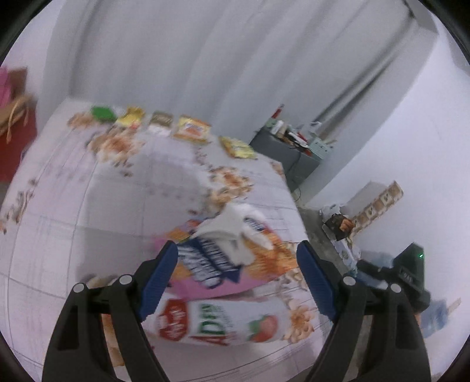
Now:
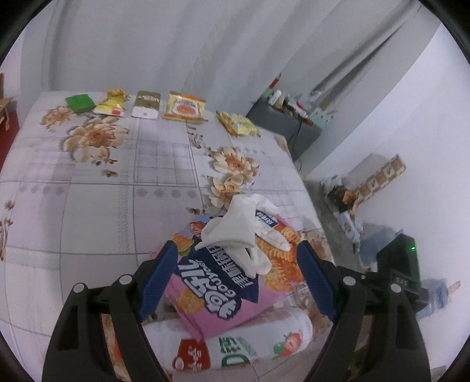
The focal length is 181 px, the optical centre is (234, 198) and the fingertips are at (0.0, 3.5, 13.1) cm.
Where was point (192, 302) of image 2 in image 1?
[182, 271]
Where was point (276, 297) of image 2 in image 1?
[256, 283]
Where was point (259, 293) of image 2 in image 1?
[240, 277]
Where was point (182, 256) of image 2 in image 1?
[180, 243]
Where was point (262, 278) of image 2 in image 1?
[245, 267]
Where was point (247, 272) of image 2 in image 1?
[232, 261]
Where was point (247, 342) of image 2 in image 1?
[225, 313]
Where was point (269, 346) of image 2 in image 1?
[245, 322]
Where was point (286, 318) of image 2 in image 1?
[264, 302]
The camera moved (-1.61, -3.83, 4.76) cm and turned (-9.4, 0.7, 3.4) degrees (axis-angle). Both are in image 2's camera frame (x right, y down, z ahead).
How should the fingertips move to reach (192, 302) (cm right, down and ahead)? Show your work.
In image 1: (182, 271)
Lens distortion: too large to triangulate
Depth by eye ≈ 13.4 cm
Right of the camera ≈ -3.6 cm
Down from the camera ≈ 8.9 cm
Offset = (right, down, depth) - fingertips = (-3.6, 8.9, 13.4) - (0.0, 3.5, 13.1) = (-3.6, 5.4, 0.3) cm
Between the fingers? no
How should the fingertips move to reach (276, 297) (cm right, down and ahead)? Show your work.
In image 1: (256, 283)
Lens distortion: too large to triangulate
Depth by eye ≈ 17.0 cm
Right of the camera ≈ 4.5 cm
Down from the camera ≈ 10.7 cm
Offset = (right, down, depth) - fingertips = (4.5, 10.7, 17.0) - (0.0, 3.5, 13.1) = (4.5, 7.2, 3.9) cm
Between the fingers? no
